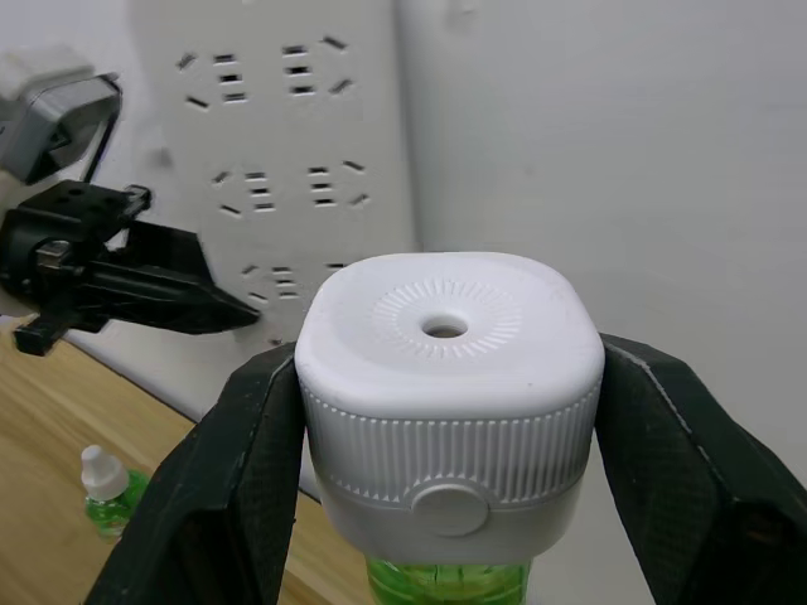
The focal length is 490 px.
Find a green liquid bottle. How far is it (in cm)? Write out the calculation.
Location: (441, 582)
Edge pixels: (369, 581), (526, 582)
Size in pixels = sqrt((526 - 369)^2 + (582 - 581)^2) = 157 px
Real size: about 3.2 cm
Distance from the camera = focal length * real size / size in pixels = 490 * 3.2 / 157 = 10.0 cm
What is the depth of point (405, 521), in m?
0.081
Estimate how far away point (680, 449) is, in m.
0.064
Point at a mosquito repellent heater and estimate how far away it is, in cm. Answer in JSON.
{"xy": [447, 380], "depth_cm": 7.6}
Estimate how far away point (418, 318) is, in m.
0.096
